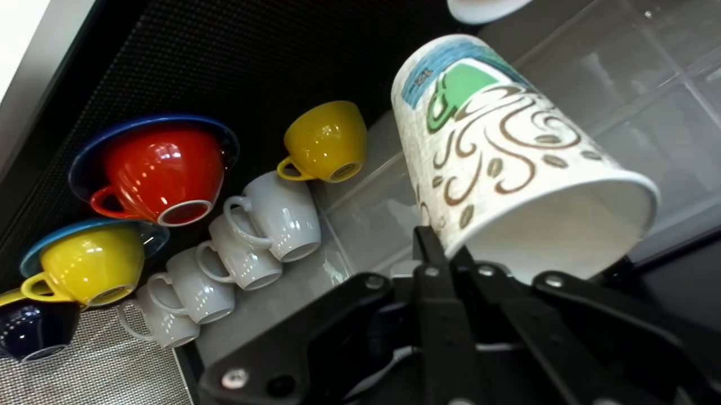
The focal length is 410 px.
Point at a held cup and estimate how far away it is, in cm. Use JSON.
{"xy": [507, 129], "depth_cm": 15.2}
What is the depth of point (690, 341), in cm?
9.5
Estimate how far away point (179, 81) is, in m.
0.304
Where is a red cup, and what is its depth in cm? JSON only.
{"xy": [163, 168], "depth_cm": 32.3}
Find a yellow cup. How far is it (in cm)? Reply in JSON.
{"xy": [327, 138], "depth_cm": 42.8}
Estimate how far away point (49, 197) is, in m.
0.350
